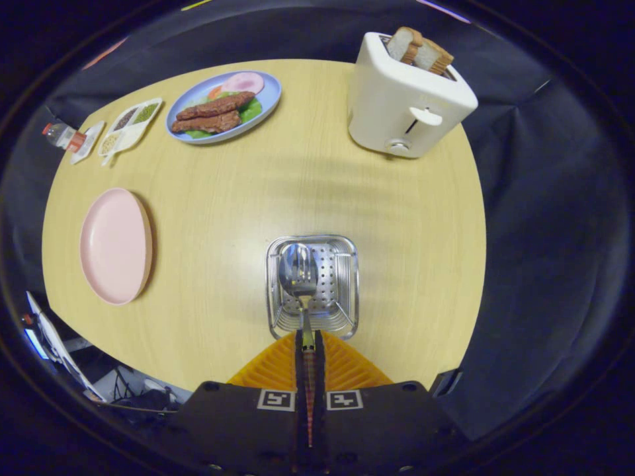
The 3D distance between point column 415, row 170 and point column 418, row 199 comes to 2.2 inches.
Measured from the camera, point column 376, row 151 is 11.6 inches away.
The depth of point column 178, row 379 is 8.5 inches.
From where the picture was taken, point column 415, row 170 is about 11.6 inches away.
